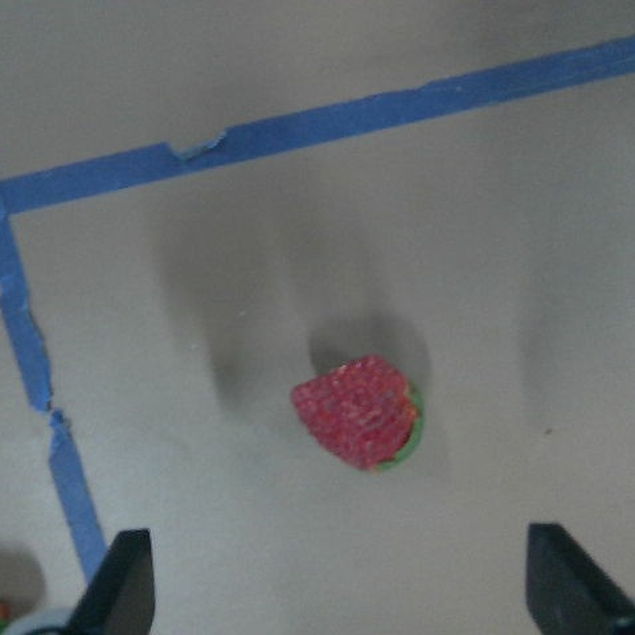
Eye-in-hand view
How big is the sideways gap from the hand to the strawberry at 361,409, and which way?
0.7 cm right

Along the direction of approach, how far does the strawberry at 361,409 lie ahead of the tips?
0.9 cm

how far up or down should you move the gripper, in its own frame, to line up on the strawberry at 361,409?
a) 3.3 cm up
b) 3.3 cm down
a

